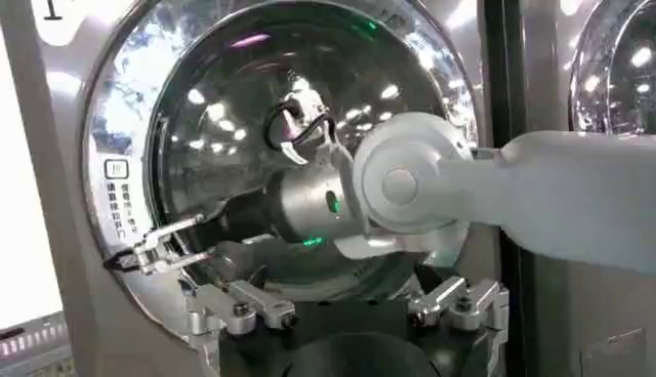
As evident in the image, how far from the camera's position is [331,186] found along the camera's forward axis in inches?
10.76

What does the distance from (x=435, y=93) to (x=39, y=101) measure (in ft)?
1.84

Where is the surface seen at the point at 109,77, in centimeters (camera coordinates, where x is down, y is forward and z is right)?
(-15.6, 45.4, -29.8)

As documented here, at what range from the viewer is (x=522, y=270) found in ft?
1.84

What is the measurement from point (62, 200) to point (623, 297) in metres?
0.92

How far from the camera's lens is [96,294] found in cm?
49.3

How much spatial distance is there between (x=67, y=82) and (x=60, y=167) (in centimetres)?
11.8

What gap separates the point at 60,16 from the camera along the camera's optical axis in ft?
1.45

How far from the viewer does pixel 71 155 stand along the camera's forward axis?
46.9 cm

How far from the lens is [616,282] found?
577 mm

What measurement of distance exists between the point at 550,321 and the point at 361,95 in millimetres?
487

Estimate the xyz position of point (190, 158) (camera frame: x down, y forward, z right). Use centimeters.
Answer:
(-5.1, 49.7, -20.4)

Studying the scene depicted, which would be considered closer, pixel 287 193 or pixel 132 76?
pixel 287 193

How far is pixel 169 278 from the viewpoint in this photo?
1.553ft

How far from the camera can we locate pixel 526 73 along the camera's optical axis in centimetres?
53.6

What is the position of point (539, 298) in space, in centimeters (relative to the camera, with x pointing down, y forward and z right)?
(17.6, 55.7, 35.0)

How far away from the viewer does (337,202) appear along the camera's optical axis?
272 mm

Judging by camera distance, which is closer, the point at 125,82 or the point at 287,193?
the point at 287,193

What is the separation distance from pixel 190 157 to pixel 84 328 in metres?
0.30

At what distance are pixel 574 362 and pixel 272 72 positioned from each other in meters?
0.69

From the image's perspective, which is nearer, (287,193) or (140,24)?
(287,193)
